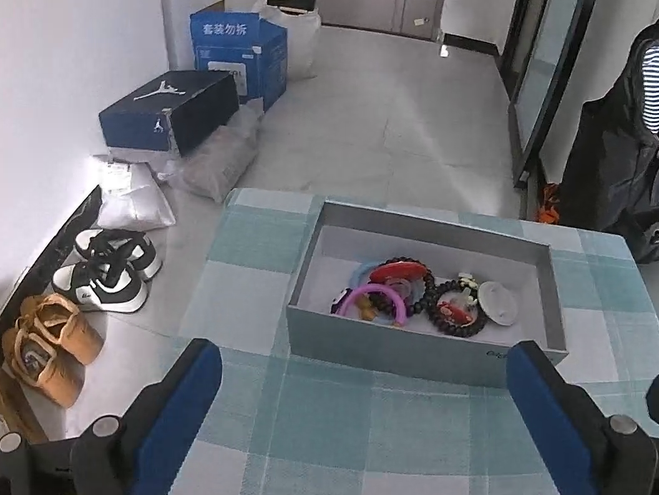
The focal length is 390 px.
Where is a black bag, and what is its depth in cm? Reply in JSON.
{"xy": [631, 180], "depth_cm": 44.5}
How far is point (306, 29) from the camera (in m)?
1.34
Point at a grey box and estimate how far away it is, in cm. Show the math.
Pixel: (350, 237)
Edge pixels: (417, 376), (447, 222)
Size in pixels = √((447 - 417)² + (376 - 222)²) = 157 px
Physical size ≈ 11.4 cm
Depth = focal length · physical size / size in pixels = 390 · 11.4 / 157 = 28.3 cm
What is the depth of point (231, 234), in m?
0.33
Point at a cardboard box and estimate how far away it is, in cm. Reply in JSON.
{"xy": [243, 45], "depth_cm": 111.7}
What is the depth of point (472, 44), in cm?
211.0
